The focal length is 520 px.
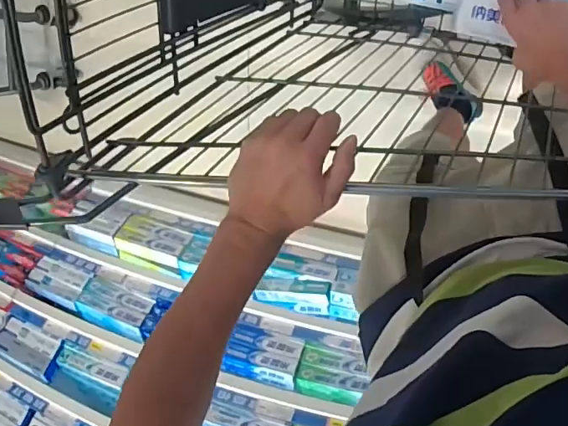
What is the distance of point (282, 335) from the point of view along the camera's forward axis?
1.484 m

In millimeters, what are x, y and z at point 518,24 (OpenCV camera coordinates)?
(242, -201, 476)

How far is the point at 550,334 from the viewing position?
12.09 inches

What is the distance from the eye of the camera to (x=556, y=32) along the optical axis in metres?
0.429

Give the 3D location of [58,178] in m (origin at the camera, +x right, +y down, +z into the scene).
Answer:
(-0.226, -0.029, 0.473)

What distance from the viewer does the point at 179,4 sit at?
1.638 feet

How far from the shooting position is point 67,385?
1365 mm

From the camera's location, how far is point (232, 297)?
403 mm

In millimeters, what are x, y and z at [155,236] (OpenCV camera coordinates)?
(-453, 84, 1754)

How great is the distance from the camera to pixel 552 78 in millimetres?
438

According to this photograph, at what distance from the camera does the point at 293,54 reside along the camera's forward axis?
2.163ft

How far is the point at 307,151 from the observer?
1.352 feet
